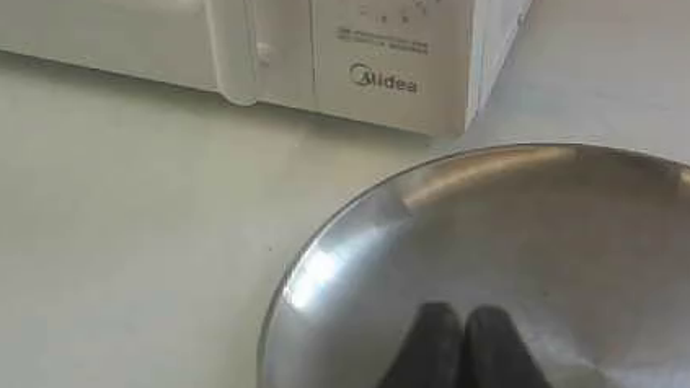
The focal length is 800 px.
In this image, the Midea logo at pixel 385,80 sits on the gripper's left.
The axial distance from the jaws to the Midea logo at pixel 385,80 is 305 mm.
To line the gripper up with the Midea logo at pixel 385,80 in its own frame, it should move 36 mm to the left and 39 mm down.
